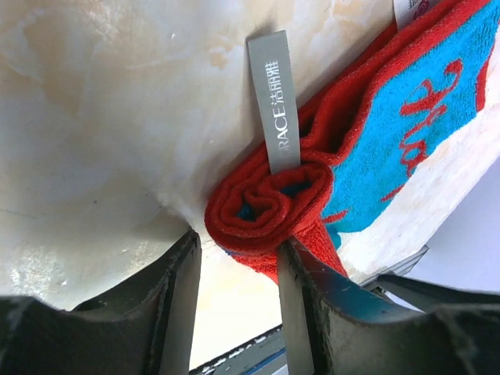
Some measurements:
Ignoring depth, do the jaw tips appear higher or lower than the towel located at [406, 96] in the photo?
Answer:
lower
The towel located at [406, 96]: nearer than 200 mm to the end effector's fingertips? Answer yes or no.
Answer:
yes
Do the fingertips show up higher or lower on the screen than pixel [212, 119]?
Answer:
lower
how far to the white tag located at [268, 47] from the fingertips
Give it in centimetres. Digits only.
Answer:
7.7
